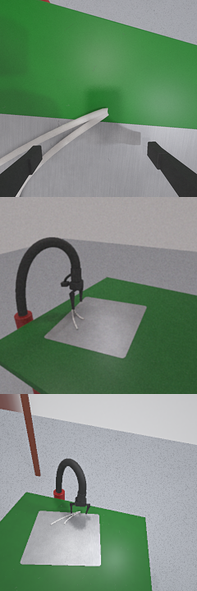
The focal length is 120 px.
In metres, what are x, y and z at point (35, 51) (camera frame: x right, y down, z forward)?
(-0.063, -0.047, 0.122)

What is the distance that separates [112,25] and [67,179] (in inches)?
6.75

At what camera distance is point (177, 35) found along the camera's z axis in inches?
30.54

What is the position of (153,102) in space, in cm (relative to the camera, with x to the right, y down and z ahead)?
(5.6, 0.4, 12.4)

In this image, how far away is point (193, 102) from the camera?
123mm

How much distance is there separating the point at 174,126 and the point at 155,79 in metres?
0.053

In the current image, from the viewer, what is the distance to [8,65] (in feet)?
0.407

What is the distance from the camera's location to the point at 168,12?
76.2cm

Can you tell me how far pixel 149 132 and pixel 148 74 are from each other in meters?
0.061

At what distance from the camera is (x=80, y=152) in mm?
132

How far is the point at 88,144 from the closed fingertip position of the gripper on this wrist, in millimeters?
22

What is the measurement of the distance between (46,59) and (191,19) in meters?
1.018

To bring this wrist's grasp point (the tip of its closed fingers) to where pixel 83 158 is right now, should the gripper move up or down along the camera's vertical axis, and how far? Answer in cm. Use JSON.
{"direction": "down", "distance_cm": 1.8}

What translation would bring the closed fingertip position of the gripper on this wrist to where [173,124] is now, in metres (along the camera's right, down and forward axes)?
(0.081, -0.021, 0.016)

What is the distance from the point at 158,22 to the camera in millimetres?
770

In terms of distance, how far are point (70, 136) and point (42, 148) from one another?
38 millimetres

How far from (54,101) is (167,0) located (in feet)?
3.288

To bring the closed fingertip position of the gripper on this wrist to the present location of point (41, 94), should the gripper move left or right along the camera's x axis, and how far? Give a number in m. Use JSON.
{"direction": "left", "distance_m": 0.058}

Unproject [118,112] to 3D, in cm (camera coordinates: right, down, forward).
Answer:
(2.2, 1.5, 12.7)

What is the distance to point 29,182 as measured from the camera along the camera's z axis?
0.455ft

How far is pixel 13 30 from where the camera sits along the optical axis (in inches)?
4.72

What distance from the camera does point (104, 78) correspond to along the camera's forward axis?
0.403 feet
